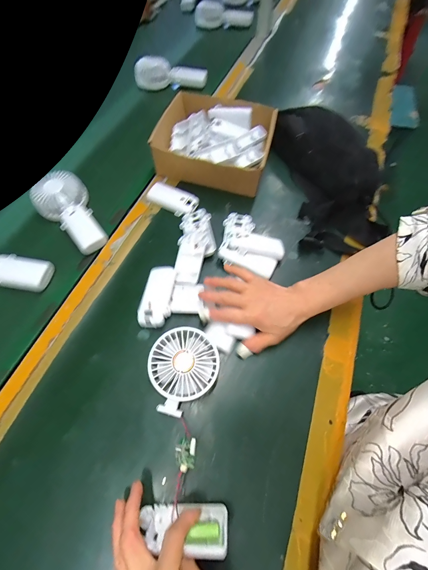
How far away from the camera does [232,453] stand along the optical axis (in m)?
0.303

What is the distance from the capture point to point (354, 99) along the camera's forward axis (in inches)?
29.02

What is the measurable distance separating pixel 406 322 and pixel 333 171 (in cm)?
102.4

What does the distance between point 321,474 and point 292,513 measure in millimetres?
52

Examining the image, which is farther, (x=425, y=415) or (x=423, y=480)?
(x=425, y=415)

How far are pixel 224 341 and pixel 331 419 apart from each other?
16.8 cm

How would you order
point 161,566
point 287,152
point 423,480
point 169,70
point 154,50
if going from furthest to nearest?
point 154,50 → point 169,70 → point 287,152 → point 161,566 → point 423,480

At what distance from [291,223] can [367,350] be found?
0.923m

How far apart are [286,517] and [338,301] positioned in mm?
255

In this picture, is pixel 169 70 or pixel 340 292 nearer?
pixel 340 292

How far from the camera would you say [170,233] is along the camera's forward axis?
17.68 inches

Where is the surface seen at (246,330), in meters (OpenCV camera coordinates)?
(0.047, 0.065, 0.356)

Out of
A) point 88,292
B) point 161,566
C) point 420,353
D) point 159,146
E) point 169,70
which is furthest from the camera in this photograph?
point 420,353

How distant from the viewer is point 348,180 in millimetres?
464

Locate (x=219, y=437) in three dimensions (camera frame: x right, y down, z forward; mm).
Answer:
(7, 187, 310)

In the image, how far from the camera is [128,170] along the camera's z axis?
0.638m

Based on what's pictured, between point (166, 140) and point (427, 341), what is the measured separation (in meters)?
1.339

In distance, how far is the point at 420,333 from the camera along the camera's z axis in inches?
44.83

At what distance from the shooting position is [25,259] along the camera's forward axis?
41.0cm

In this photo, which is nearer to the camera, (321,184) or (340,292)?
(340,292)

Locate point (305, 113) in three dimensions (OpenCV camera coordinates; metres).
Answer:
(0.181, -0.339, 0.501)

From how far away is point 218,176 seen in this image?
1.546 feet

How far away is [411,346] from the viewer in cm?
114.7
